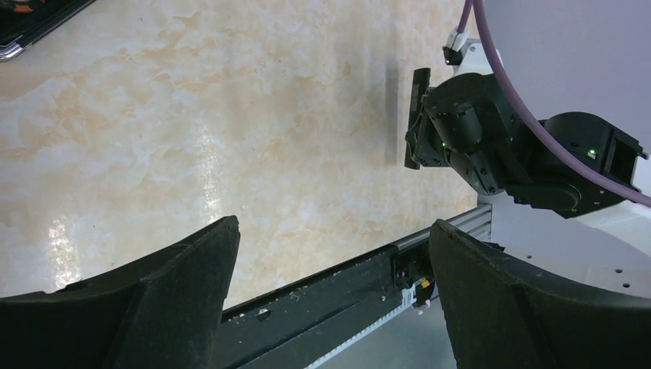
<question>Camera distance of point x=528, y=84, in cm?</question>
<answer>around 73.1 centimetres</answer>
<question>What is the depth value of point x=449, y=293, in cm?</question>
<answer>around 12.1 centimetres</answer>
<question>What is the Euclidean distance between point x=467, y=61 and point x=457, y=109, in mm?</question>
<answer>around 112 millimetres</answer>
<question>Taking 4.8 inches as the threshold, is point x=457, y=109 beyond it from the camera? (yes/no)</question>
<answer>yes</answer>
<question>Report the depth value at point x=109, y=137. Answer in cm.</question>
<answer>around 28.2 centimetres</answer>
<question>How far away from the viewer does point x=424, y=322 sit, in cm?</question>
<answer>around 67.1 centimetres</answer>
